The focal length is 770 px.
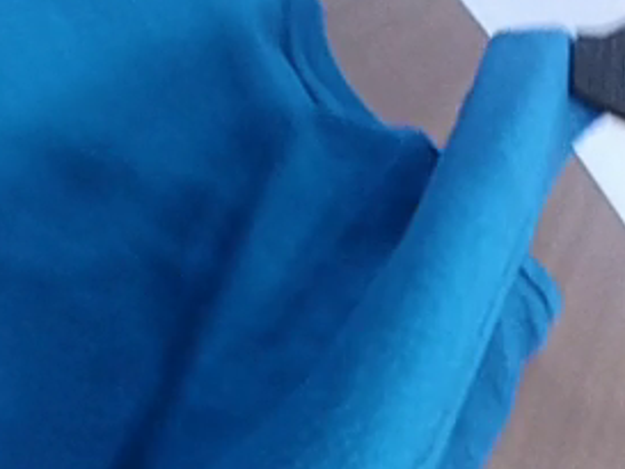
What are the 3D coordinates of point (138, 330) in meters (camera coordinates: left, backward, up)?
(0.044, -0.192, -0.024)

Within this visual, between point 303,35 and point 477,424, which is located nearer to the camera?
point 477,424

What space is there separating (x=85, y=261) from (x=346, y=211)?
9.1cm

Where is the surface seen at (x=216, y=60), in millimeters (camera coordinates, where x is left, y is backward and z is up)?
(32, -253, 58)

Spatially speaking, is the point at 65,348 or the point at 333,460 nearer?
the point at 333,460

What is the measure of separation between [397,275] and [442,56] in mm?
269

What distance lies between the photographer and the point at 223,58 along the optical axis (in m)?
0.26

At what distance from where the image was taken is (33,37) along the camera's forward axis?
0.693 ft

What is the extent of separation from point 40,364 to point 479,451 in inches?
6.03

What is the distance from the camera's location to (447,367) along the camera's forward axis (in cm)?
13.5

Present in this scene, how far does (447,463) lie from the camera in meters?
0.24

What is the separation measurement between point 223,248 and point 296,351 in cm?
3.7

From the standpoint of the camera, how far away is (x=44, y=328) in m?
0.17

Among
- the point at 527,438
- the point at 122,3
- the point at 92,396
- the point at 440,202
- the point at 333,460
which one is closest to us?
the point at 333,460

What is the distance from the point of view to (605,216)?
438 mm

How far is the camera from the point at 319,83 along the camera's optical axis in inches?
11.22

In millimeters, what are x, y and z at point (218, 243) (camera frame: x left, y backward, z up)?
(27, -222, -3)

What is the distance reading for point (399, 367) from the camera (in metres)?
0.13

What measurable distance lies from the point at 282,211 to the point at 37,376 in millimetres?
96

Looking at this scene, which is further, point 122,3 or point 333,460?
point 122,3

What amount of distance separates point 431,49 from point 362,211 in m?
0.16

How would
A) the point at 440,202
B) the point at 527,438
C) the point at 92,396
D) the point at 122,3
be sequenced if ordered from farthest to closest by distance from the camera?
the point at 527,438 > the point at 122,3 > the point at 92,396 > the point at 440,202

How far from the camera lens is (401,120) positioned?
1.072ft
